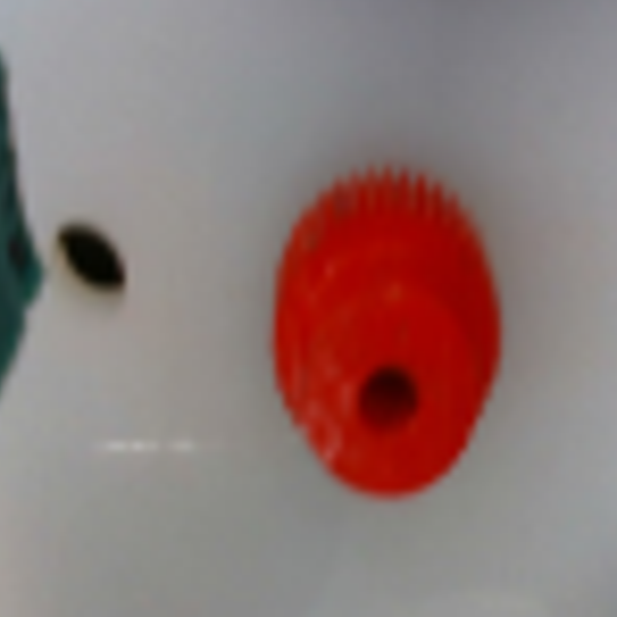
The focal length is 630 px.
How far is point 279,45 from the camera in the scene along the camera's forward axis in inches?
7.68

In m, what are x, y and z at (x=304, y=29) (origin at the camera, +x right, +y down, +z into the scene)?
(-0.002, -0.090, 0.193)

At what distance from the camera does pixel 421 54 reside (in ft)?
0.630

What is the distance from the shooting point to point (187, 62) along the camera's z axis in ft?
0.650

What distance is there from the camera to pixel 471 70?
0.193 m

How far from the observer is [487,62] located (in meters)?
0.191

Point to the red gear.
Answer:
[387,337]

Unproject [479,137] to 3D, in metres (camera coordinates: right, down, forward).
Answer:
(0.057, -0.057, 0.200)

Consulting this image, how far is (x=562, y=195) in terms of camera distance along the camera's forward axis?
0.205 metres

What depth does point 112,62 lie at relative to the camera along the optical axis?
0.651 feet

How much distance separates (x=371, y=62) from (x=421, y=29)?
0.019 meters

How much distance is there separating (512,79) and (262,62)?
0.269 ft

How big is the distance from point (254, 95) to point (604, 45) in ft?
0.385

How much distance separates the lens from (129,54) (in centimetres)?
19.8

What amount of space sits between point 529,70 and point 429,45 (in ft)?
0.111
